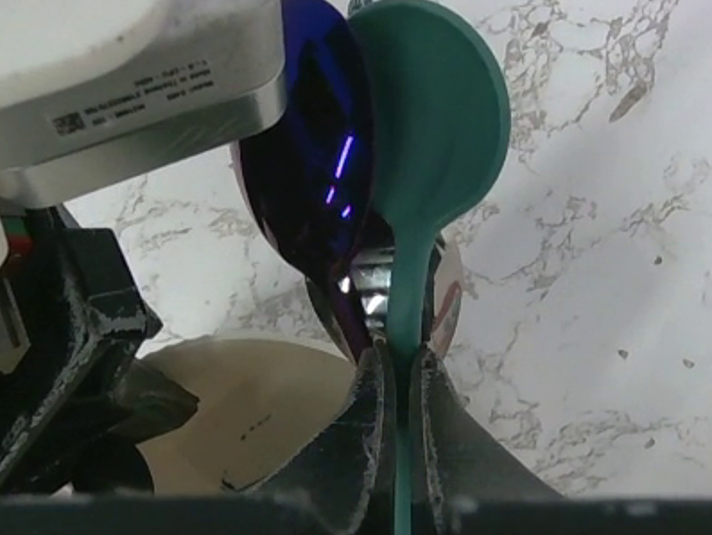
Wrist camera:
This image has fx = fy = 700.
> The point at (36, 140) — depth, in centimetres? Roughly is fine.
Around 9 centimetres.
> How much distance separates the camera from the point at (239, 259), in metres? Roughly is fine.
Around 0.30 metres.
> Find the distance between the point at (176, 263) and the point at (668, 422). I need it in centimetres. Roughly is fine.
Around 21 centimetres.
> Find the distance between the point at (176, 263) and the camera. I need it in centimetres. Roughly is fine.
Around 31 centimetres.
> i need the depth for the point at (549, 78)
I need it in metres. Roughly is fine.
Around 0.28 metres.
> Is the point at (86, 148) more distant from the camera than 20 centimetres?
No.
